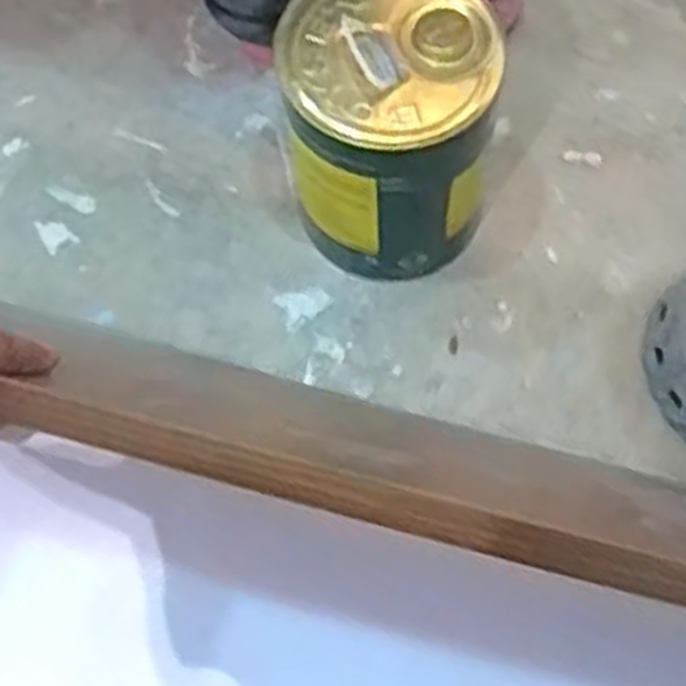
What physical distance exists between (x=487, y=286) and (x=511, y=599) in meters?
0.292

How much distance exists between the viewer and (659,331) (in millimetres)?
801

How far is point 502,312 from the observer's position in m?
0.854

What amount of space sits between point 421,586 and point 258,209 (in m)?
0.388

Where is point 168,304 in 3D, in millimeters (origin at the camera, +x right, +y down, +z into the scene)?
(-150, -33, 880)

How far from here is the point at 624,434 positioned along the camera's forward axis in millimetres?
806

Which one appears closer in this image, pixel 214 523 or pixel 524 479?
pixel 524 479

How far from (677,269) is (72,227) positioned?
0.541m

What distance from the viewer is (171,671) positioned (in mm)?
692

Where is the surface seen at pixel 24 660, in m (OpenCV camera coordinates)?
(-0.227, 0.228, 0.722)

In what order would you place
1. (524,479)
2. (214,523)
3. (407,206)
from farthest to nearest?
1. (407,206)
2. (214,523)
3. (524,479)

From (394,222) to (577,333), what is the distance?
0.605 ft

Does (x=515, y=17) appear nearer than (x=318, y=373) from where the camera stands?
No

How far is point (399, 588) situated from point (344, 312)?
10.42 inches

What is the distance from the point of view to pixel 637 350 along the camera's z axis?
2.729 ft

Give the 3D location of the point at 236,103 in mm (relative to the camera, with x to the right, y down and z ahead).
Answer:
(-98, -223, 953)

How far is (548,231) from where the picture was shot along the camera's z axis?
882mm

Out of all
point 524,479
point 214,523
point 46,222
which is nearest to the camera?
point 524,479

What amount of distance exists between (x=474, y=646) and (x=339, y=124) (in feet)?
1.248

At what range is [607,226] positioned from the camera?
88.3cm

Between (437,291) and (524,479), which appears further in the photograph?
(437,291)

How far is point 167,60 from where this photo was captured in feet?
3.249

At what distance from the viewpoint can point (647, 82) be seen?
0.945m
